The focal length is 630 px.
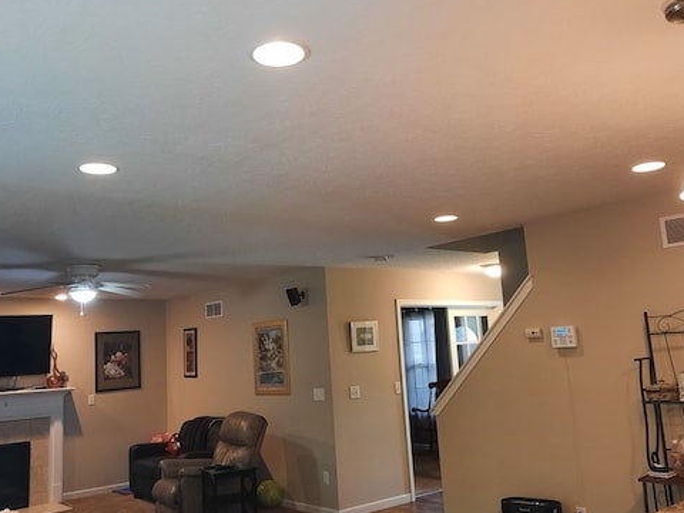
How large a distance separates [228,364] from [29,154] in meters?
5.13

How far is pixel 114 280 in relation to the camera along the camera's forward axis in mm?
6244

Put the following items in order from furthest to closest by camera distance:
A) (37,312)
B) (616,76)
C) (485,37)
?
(37,312), (616,76), (485,37)

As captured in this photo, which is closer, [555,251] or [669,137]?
[669,137]

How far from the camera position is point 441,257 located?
237 inches

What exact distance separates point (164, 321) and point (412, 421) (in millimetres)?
3626

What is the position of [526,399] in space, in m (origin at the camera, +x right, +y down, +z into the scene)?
(1.27, 0.99, 4.42)

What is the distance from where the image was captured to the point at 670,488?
12.0 ft

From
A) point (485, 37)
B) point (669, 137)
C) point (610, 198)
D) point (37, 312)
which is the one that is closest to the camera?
point (485, 37)

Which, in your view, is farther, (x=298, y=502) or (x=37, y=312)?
(x=37, y=312)

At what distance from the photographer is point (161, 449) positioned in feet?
24.0

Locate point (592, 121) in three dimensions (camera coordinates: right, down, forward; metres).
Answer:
(0.98, -0.53, 2.51)

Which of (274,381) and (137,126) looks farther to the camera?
(274,381)

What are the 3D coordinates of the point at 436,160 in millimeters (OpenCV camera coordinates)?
(426, -433, 2870)

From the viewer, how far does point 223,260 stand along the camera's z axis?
17.6 ft

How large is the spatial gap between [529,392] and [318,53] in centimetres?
332

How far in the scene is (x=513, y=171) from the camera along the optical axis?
314cm

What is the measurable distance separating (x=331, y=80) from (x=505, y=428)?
10.9ft

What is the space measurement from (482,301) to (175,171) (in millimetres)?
5423

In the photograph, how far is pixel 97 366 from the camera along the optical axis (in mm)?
7786

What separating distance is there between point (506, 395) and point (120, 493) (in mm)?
5039

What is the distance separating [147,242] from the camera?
438 cm

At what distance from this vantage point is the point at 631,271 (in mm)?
3959
